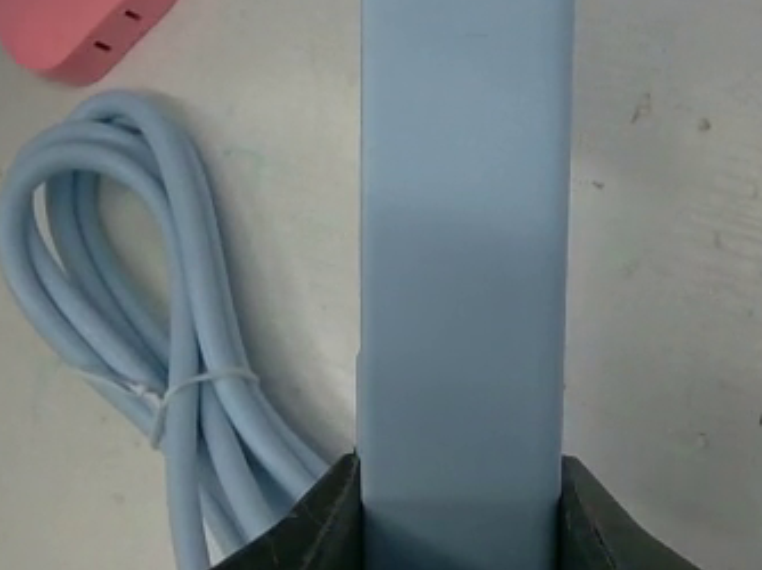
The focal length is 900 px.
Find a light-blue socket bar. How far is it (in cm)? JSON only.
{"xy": [466, 151], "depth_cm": 11.2}
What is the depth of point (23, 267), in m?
0.250
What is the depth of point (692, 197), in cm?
20.5
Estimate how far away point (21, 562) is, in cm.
26.9
